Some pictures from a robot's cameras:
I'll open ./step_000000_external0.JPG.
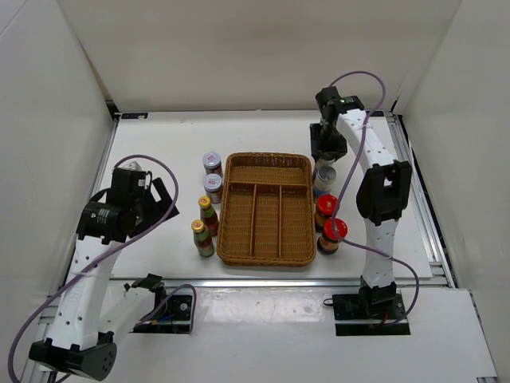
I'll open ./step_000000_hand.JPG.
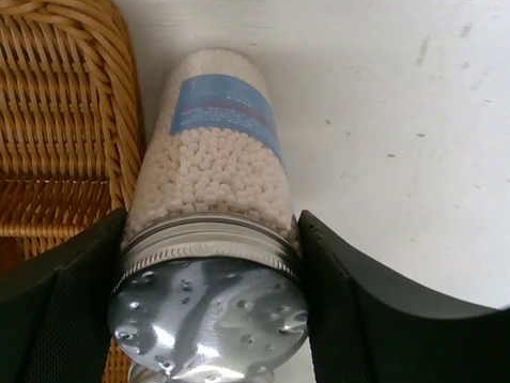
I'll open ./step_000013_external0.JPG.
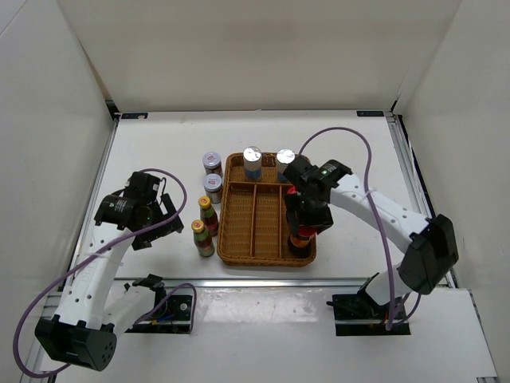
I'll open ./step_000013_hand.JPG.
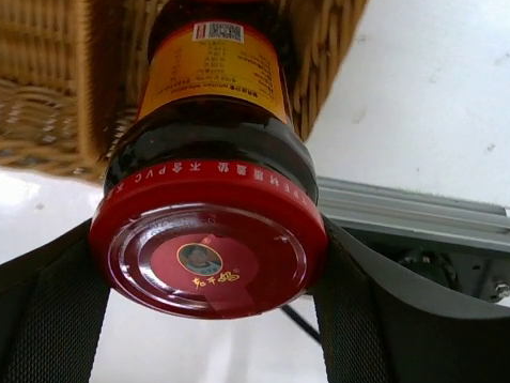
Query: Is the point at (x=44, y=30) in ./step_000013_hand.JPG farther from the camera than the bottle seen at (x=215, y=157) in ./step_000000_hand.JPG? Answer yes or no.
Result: Yes
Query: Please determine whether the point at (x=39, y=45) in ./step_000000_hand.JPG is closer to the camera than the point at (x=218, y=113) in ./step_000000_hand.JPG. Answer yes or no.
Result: No
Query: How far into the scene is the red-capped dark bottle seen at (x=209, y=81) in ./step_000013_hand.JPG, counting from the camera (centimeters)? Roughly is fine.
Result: 12 cm
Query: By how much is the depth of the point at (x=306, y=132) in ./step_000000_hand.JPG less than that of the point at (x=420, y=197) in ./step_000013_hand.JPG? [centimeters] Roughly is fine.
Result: 6 cm
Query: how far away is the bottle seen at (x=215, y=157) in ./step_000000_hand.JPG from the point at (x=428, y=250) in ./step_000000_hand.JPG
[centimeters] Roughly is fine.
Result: 26 cm
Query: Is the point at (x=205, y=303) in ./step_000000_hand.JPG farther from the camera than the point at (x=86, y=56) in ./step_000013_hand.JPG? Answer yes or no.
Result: No
